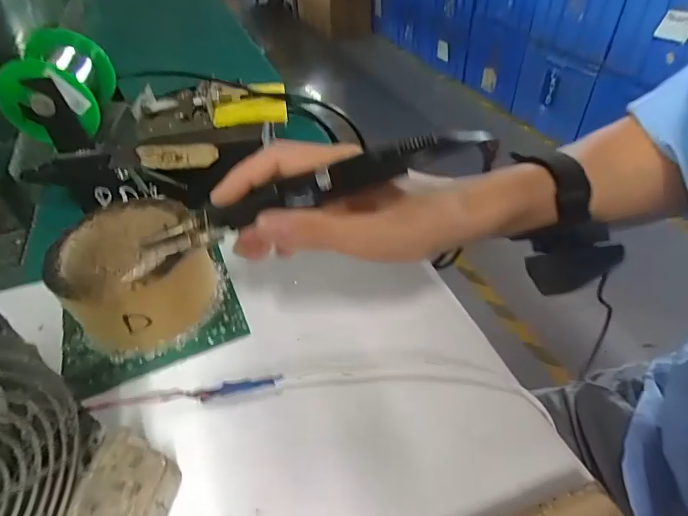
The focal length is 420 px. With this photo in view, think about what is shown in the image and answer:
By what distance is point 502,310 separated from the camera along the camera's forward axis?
4.066 feet

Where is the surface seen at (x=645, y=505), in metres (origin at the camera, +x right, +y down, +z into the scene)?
(0.209, 0.172, 0.290)

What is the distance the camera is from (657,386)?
1.212ft

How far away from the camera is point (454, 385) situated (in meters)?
0.254

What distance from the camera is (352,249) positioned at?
0.771 ft

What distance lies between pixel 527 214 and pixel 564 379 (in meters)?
1.087

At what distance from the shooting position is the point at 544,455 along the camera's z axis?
0.725 feet

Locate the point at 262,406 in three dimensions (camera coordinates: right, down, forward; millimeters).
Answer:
(-49, 90, 253)

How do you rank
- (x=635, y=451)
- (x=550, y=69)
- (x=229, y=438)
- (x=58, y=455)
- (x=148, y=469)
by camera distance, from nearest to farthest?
(x=58, y=455), (x=148, y=469), (x=229, y=438), (x=635, y=451), (x=550, y=69)

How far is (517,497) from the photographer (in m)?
0.207

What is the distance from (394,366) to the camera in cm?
26.5

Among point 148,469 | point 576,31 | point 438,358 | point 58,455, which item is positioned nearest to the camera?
point 58,455

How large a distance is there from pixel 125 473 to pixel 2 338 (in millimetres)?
94

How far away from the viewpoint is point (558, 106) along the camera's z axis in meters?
2.012

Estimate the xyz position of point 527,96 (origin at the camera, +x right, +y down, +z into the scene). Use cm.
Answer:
(93.9, -82.5, 213.2)

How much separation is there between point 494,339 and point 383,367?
3.545ft

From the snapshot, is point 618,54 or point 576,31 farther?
point 576,31

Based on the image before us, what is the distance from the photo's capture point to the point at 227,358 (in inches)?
10.78

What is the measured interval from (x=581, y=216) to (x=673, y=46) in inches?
64.39

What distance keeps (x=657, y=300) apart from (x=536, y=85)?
135.3 cm

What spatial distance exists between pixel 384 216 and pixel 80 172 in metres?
0.282

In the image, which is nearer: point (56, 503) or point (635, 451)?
point (56, 503)

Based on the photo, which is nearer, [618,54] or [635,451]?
[635,451]
